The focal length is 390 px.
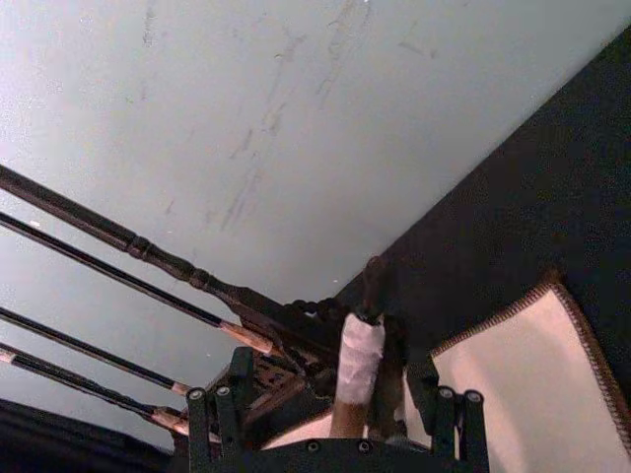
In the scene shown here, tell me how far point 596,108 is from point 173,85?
0.315 m

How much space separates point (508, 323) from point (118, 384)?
0.787 meters

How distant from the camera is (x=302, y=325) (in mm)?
260

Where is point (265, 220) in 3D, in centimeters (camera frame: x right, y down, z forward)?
(-5.1, -1.8, 41.9)

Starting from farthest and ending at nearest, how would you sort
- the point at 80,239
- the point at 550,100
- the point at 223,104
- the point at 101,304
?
the point at 101,304 → the point at 80,239 → the point at 223,104 → the point at 550,100

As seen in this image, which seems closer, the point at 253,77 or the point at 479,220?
the point at 479,220

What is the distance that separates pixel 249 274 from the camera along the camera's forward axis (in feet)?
1.584

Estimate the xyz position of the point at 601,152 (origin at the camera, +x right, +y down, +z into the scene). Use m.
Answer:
(0.167, -0.049, 0.222)

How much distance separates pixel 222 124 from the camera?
35.0 centimetres

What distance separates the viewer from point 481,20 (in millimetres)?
267

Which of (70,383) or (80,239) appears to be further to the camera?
(80,239)

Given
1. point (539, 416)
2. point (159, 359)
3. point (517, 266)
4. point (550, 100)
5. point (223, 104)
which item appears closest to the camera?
point (539, 416)

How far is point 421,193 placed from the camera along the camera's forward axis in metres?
0.366

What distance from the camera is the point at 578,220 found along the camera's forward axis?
0.216 m

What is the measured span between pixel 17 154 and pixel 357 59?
36.4 cm

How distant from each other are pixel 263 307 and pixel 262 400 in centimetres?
13.4

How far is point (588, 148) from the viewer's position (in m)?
0.232

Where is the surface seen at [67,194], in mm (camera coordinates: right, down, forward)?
(-276, -48, 433)

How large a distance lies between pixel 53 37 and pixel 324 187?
0.858 ft

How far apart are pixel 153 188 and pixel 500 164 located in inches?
13.17

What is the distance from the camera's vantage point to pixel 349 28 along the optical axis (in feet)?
0.925

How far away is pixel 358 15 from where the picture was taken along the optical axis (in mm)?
276

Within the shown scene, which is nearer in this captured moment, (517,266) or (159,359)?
(517,266)
